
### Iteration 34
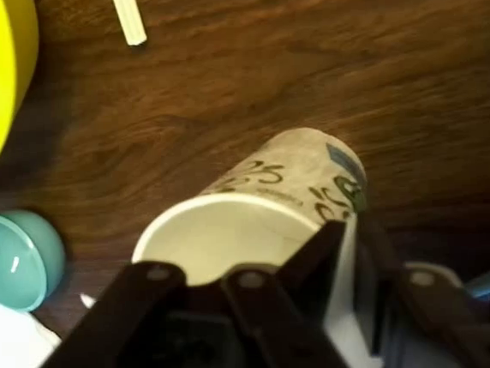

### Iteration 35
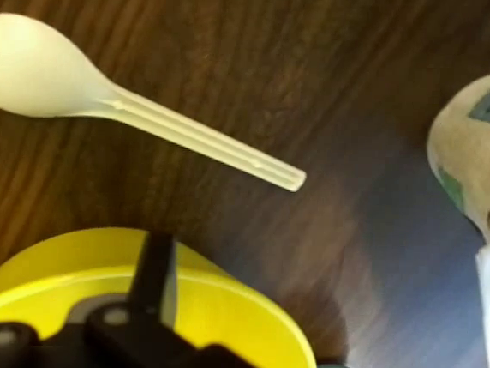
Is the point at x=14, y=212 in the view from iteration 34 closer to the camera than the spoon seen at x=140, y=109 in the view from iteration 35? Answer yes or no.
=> no
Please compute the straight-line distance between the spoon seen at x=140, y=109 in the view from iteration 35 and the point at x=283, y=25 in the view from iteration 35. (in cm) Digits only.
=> 6.6
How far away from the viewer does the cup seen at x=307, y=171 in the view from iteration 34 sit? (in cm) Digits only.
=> 24.7
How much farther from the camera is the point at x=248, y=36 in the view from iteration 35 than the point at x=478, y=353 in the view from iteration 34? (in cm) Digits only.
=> 15.0
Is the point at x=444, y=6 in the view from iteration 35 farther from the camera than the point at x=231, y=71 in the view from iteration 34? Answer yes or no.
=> no
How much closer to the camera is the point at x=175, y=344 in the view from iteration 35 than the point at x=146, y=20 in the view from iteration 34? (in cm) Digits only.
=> 21.2
